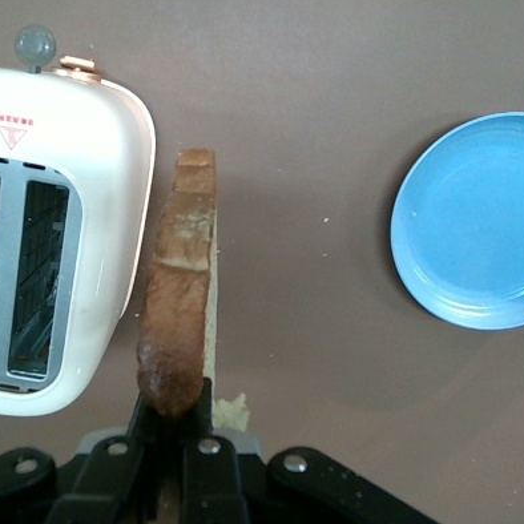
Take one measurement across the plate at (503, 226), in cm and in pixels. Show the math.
Physical size ≈ 19.9 cm
Opposite edges: (503, 113), (503, 327)
Apparent size = 327 - 113 = 214 px
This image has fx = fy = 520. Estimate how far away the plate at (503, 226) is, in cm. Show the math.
Distance = focal length * physical size / apparent size = 520 * 19.9 / 214 = 48.4 cm
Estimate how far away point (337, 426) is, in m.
0.525
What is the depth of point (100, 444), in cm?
11.9
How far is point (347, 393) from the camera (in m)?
0.517
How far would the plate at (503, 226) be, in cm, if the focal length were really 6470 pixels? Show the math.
Distance = focal length * physical size / apparent size = 6470 * 19.9 / 214 = 601.6 cm
